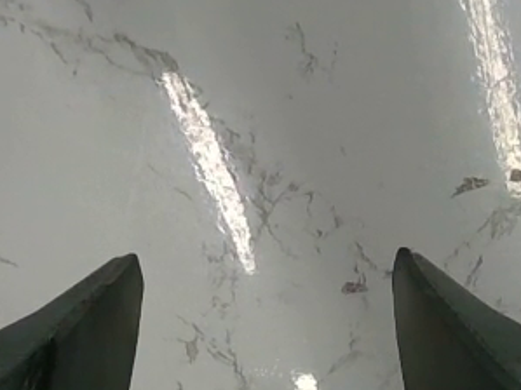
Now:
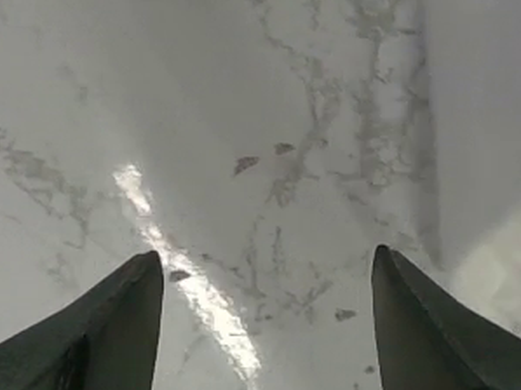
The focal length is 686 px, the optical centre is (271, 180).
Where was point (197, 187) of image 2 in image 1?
[408, 199]
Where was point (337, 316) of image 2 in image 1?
hidden
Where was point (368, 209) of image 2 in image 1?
out of view
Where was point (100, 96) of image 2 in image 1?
[329, 71]
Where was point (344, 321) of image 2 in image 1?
hidden
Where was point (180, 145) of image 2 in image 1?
[405, 149]
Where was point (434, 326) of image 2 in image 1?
on the gripper
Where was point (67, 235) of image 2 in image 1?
[241, 223]
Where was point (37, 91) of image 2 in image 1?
[254, 49]
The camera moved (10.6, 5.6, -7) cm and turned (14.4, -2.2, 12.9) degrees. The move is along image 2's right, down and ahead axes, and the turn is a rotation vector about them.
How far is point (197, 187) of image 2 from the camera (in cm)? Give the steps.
In image 1: (408, 199)
Lens distortion: small
Corrected for the turn = (408, 199) rotated by (-14.4, 2.2, -12.9) degrees = (461, 340)
Disparity in x = 461 - 197 = 264 px
Pixels from centre = 461 - 271 = 190 px
Depth = (focal length × move right - pixels from centre × move ahead) / disparity = (686 × 10.6 - 190 × (-7)) / 264 = (7271.6 - (-1330)) / 264 = 8601.6 / 264 = 32.6 cm
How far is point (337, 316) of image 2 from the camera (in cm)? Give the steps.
In image 1: hidden, so can't triangulate
Depth by eye ≈ 34.5 cm
